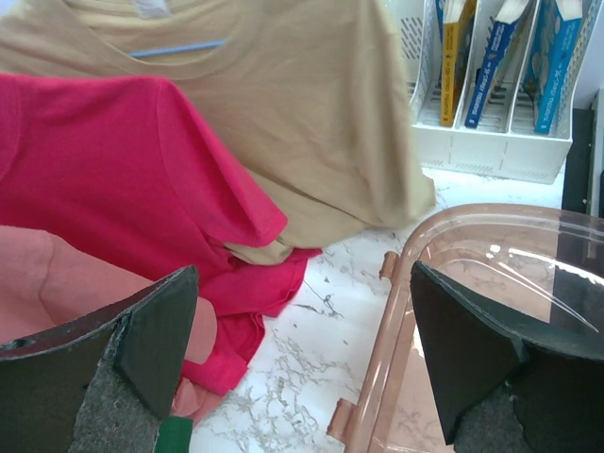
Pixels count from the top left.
Along the tool's pointing axis, how far past the tip is the t-shirt seen at (x=300, y=92) in millimeters?
=> 303 mm.
how far is the t-shirt seen at (x=300, y=92) off the gripper centerline, left or right in millimeters?
=> 6 mm left.
